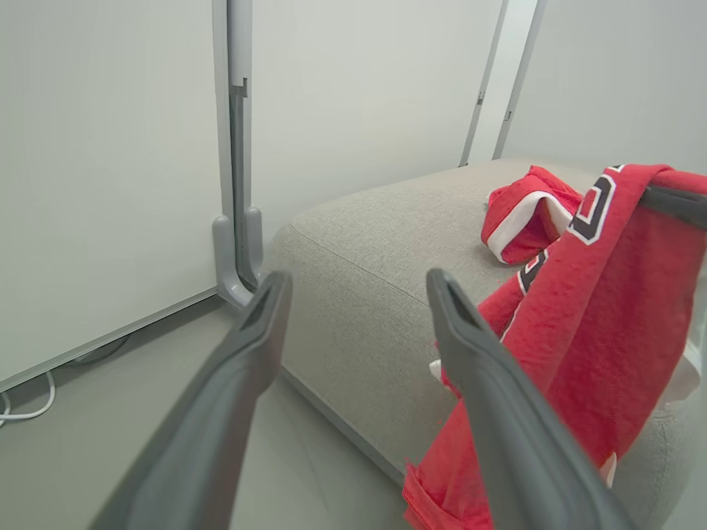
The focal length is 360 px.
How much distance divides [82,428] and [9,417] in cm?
11.6

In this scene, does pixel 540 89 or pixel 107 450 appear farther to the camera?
pixel 540 89

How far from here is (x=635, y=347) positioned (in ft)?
0.682

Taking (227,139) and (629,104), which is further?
(629,104)

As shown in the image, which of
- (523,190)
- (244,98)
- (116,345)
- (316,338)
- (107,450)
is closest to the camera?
(523,190)

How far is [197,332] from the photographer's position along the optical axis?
0.801 metres

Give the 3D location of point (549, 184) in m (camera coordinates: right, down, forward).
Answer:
(0.239, -0.098, 0.422)

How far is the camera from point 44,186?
496mm

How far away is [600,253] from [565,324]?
0.141 feet

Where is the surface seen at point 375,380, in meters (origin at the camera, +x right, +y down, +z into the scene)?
(0.028, 0.138, 0.433)

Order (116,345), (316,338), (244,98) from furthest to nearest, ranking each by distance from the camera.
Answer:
(116,345), (244,98), (316,338)

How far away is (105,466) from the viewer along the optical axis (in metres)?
0.541

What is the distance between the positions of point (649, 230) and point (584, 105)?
1227 millimetres

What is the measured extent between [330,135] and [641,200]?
2.549 ft

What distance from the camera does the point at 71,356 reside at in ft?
2.041

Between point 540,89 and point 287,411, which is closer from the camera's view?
point 287,411

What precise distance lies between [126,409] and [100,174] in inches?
15.41

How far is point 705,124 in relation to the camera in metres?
0.950

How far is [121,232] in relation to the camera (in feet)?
1.989

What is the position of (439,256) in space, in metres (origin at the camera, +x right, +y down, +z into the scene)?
(0.106, -0.011, 0.439)

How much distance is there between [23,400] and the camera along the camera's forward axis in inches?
24.12

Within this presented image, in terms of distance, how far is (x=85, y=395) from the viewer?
2.095 ft
